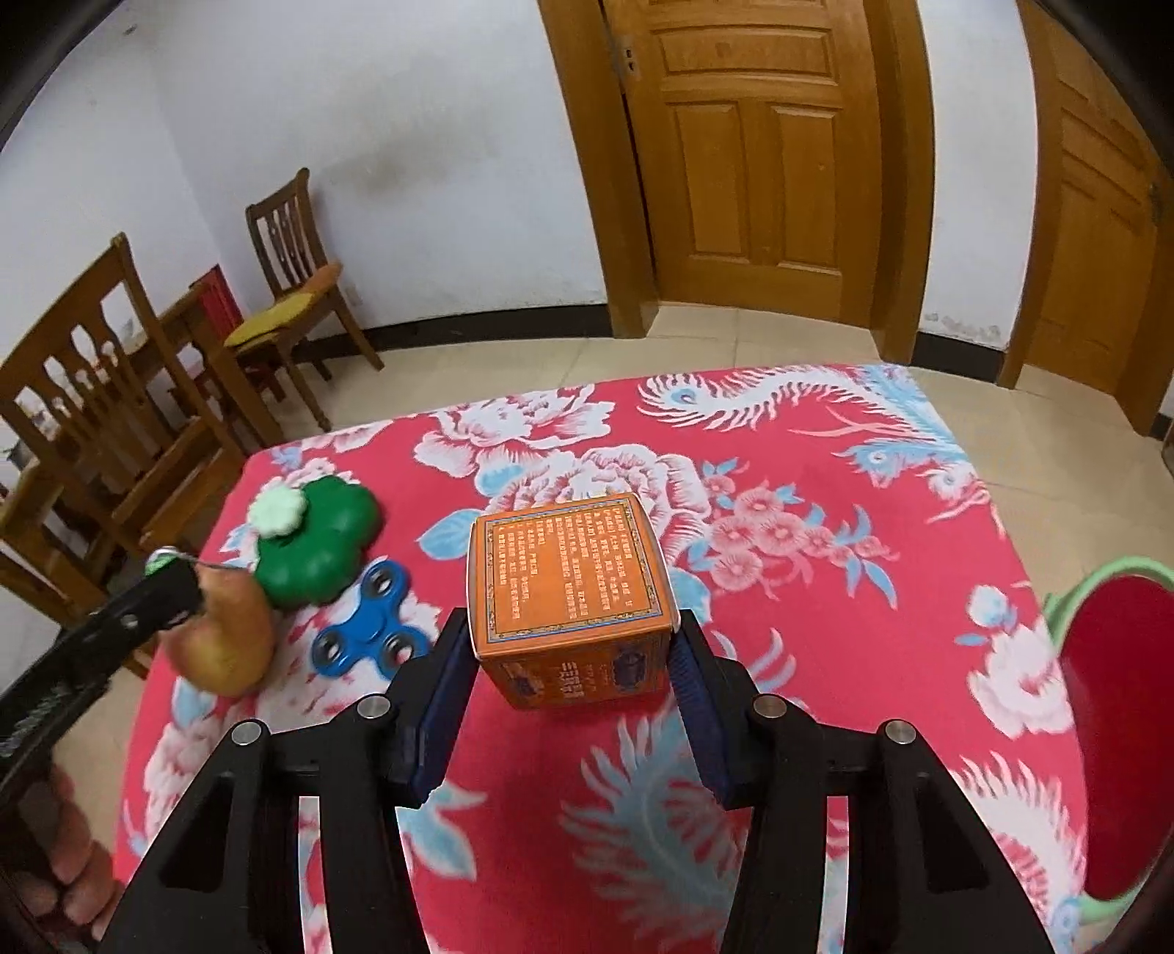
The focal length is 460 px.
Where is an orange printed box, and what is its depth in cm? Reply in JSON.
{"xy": [569, 580], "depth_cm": 10.8}
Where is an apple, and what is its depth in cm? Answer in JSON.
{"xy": [224, 643], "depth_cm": 16.1}
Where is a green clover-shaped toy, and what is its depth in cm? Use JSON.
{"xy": [316, 540], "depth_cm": 22.5}
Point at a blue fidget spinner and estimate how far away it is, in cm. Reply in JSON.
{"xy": [371, 635], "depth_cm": 19.5}
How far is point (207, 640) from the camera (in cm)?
15.6
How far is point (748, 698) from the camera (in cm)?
7.8
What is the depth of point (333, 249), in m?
1.43
